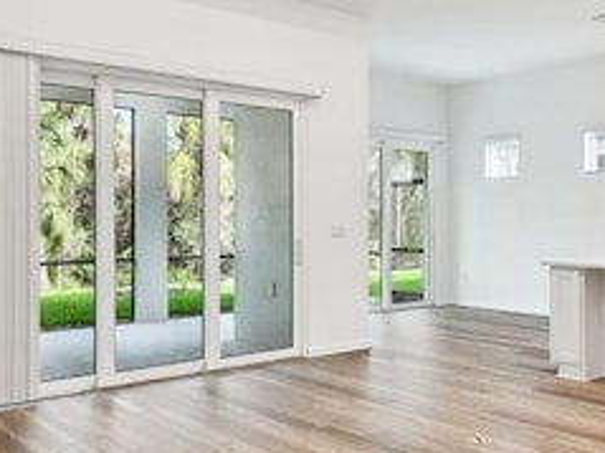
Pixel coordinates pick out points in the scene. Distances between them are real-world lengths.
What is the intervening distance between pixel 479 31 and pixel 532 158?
243cm

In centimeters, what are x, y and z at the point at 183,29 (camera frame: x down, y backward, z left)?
(-153, -596, 89)

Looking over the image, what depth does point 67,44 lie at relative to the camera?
5.41 metres

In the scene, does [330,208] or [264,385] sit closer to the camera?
[264,385]

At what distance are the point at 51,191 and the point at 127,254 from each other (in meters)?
0.71

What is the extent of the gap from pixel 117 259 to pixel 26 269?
0.67 meters

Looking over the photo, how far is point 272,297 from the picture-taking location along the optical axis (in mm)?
6538

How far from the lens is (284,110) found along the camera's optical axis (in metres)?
6.58

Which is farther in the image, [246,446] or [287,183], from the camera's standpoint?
[287,183]

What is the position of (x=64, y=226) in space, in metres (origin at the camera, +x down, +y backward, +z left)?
(0.00, -5.60, 1.66)

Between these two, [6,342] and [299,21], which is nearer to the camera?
[6,342]

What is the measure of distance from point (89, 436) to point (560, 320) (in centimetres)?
339

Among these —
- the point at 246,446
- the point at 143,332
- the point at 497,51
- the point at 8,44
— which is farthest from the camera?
the point at 497,51

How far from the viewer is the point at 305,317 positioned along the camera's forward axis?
662 cm

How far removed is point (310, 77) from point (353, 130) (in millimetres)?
651

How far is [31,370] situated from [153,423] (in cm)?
113

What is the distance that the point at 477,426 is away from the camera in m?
4.29

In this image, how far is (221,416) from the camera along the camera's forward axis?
471 centimetres

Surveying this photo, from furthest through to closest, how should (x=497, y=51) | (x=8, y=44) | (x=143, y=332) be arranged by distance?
(x=497, y=51) → (x=143, y=332) → (x=8, y=44)

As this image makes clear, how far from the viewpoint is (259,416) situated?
15.4ft

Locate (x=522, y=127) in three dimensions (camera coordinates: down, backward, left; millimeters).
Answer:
(-1289, -9515, -2898)

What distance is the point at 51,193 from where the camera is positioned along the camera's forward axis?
5.52 meters

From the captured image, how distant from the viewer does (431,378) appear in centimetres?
564
